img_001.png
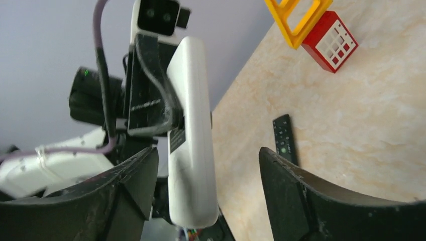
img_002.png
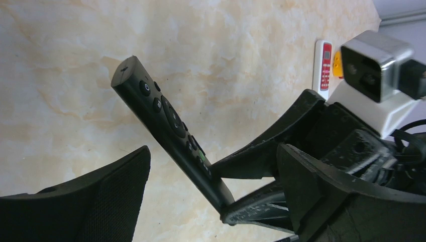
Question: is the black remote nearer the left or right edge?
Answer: left

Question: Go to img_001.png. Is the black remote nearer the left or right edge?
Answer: right

